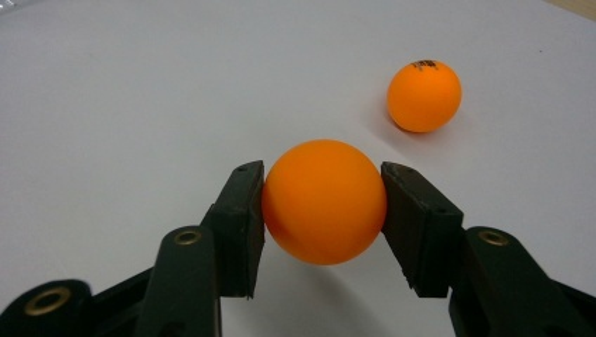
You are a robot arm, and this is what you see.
what is distance between point (505, 28) and the orange ball at (324, 201)
A: 13 cm
B: 26 cm
B

Work out how far point (65, 134) is from point (429, 146).
A: 21 cm
B: 12 cm
A

How much more distant from the viewpoint is point (401, 80) than the orange ball at (324, 201)?
A: 17 cm
B: 9 cm
B

Need the closer of point (505, 28) and point (111, 183) to the camera.
A: point (505, 28)
B: point (111, 183)
B

Give the 3D distance separating point (191, 69) and point (305, 250).
A: 17 cm
B: 9 cm
A

Please estimate how far point (111, 183) lies from point (401, 80).
A: 16 cm
B: 5 cm
C: 2 cm
D: 9 cm
A

I need to know which is nearer the camera, point (305, 250) or point (429, 146).
A: point (305, 250)
B: point (429, 146)
A

How far into the scene is point (191, 69), counting from the camera?
A: 20 cm
B: 74 cm
C: 39 cm
A

